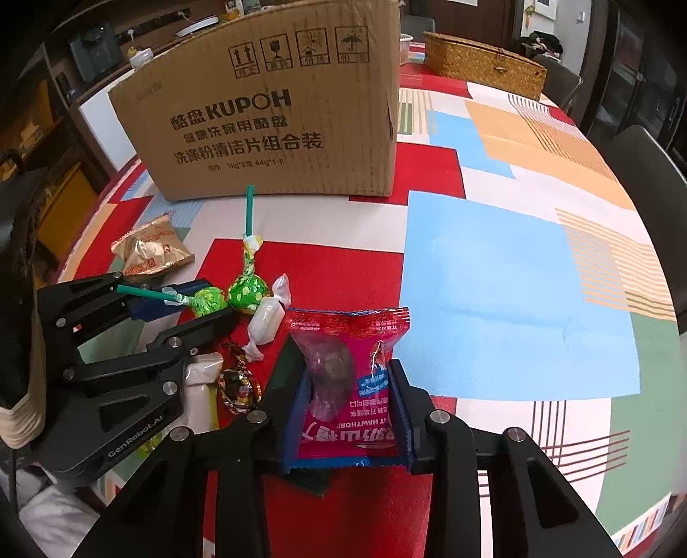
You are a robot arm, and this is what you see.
**I need the depth offset of the spot at pixel (506,191) relative to the spot at pixel (492,436), please.**
5.2 inches

**I need the depth offset of the patchwork tablecloth at (494,266) relative to the red hawthorn packet at (348,369), please.**
2.7 inches

**I need the depth offset of the spot at pixel (536,226) relative to the spot at pixel (238,368), please.**
1.8 inches

**I need the depth offset of the spot at pixel (214,227) relative to the spot at pixel (135,264), please.**
1.9 inches

